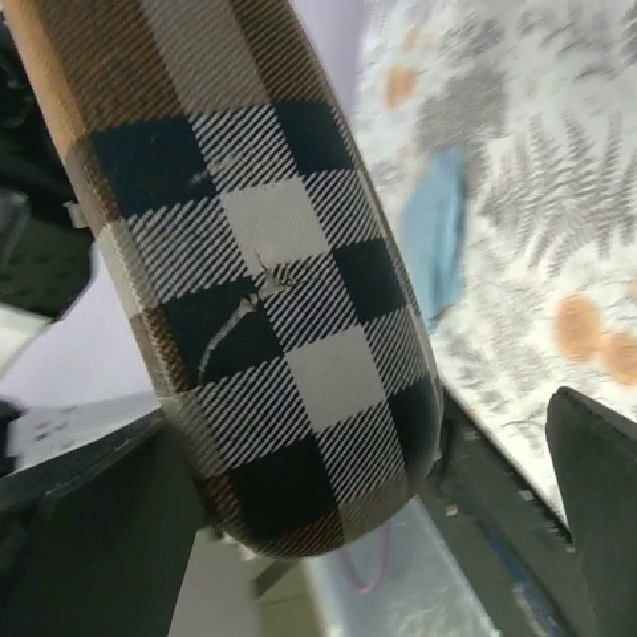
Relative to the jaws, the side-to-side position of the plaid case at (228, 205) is 1.1 in to the left.
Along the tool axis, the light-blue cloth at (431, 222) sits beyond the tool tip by 11.9 in.
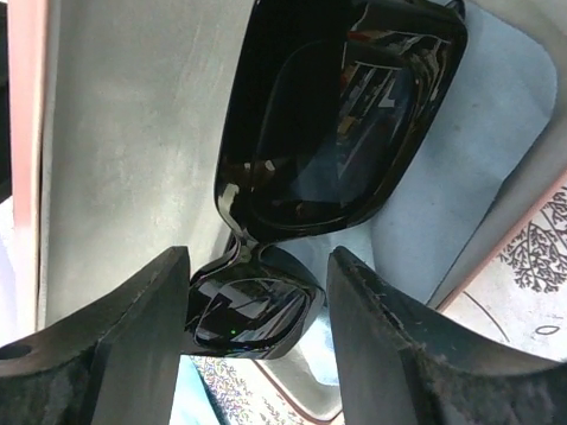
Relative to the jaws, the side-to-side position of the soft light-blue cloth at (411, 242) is 1.7 in to the right.
